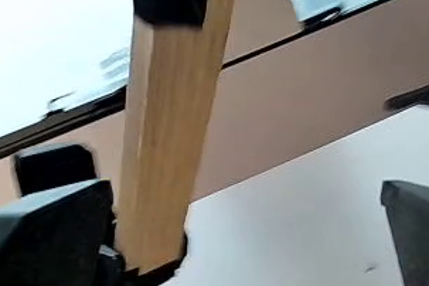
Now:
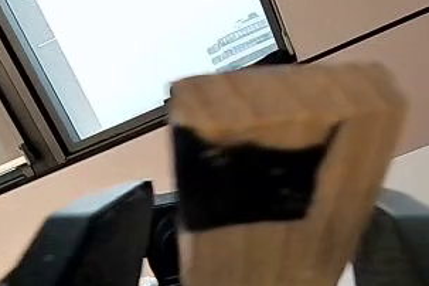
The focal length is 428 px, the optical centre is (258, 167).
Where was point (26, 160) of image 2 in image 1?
out of view
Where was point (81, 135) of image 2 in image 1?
out of view
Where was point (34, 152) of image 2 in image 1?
out of view
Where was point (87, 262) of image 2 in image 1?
on the gripper
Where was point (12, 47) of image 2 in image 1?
out of view
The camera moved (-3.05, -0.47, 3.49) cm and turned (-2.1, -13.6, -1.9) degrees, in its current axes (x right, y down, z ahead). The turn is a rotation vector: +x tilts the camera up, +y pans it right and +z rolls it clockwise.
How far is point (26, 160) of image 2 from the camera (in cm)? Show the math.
In image 1: out of view, so can't triangulate
Depth ≈ 152.2 cm
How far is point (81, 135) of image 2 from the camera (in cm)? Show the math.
In image 1: out of view, so can't triangulate
Depth ≈ 162.3 cm
